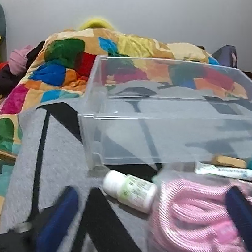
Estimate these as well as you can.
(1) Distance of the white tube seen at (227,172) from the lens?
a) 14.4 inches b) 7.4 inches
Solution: b
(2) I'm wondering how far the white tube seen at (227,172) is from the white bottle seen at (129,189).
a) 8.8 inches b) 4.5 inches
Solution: b
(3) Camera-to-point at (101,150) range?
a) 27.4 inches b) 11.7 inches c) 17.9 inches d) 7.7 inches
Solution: d
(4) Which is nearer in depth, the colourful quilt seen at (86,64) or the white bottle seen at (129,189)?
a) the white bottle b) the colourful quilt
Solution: a
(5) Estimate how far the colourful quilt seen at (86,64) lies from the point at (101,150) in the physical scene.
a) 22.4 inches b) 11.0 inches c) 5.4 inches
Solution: a
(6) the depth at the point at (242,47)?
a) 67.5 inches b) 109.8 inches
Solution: a
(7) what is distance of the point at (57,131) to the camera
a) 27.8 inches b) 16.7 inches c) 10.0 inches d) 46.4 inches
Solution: c
